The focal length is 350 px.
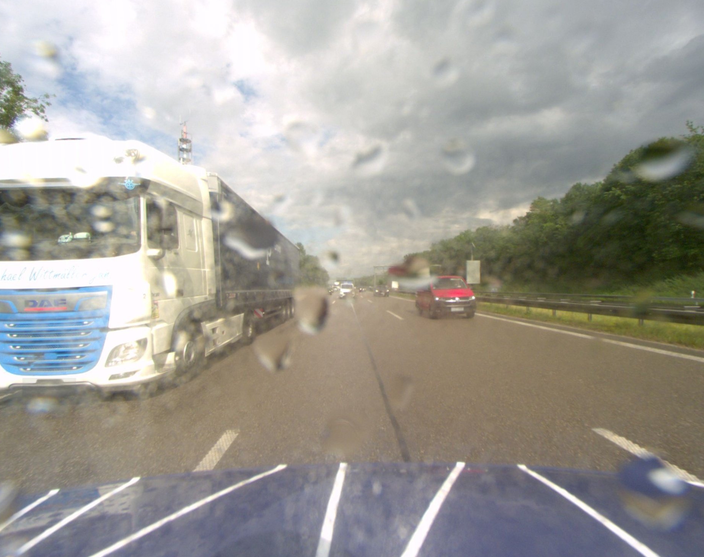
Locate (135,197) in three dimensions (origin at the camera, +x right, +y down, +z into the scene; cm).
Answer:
(-297, -109, 469)

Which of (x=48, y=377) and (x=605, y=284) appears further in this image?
(x=605, y=284)

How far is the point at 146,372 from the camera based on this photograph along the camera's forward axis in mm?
4643

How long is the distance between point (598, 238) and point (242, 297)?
56020 mm

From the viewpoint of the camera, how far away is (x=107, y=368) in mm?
4427

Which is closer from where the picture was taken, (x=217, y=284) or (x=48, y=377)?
(x=48, y=377)

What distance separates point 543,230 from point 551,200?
254 inches

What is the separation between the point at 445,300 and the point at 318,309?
10.9 metres

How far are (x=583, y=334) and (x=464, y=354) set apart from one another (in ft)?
17.0

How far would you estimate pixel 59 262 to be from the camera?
14.7 feet

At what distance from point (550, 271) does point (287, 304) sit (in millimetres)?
61934

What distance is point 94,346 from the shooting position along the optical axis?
14.6 ft

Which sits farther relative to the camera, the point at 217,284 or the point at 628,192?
the point at 628,192

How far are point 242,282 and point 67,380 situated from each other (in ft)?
14.6

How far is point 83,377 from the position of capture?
4465 millimetres

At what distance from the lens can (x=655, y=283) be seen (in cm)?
3858

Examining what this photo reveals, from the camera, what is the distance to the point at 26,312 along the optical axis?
14.5 feet

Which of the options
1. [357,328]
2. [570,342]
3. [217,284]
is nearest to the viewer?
[217,284]

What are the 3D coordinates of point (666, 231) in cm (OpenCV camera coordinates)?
(3300, -483, 3758)

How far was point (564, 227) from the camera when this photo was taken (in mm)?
56530

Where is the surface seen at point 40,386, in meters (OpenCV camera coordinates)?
(-4.15, 1.44, 4.43)

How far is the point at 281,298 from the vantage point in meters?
14.1

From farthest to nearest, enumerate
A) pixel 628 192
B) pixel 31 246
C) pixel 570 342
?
1. pixel 628 192
2. pixel 570 342
3. pixel 31 246
